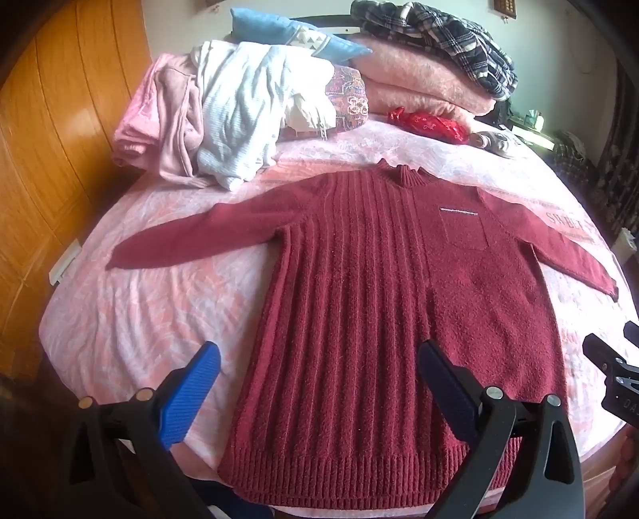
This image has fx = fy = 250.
Operator: what is distance of the spot at pixel x=426, y=456 to the camera
Robot: 18.2 cm
Operator: Locate a pink bedspread and estimate the distance from the camera (centimetres).
Robot: x=132, y=319, 31.5 cm
Operator: I'm trying to figure out if the spot at pixel x=384, y=309 or the spot at pixel x=151, y=197 is closer to the camera. Which?
Robot: the spot at pixel x=384, y=309
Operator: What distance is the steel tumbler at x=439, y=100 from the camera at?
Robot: no steel tumbler in this image
